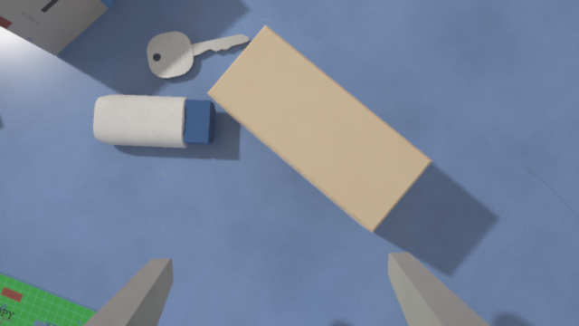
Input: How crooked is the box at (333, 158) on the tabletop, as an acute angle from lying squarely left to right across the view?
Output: 40°
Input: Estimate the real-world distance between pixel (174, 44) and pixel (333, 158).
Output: 10.3 centimeters
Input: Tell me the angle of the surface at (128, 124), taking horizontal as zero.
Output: 2°
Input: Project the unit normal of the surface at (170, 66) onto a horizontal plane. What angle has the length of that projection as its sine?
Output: 0°
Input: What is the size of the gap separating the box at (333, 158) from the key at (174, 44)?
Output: 1.5 centimeters
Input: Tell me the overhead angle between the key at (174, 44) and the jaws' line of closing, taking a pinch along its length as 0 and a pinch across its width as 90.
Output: 10°
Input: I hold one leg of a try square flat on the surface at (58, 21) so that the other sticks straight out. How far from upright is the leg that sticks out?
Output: 90°
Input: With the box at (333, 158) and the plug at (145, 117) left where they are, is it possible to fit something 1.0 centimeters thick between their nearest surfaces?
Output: no
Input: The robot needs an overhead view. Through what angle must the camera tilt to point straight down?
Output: 5°
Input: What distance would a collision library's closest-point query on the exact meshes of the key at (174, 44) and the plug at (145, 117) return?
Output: 1.0 centimeters
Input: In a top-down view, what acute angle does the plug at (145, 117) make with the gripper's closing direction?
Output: 4°
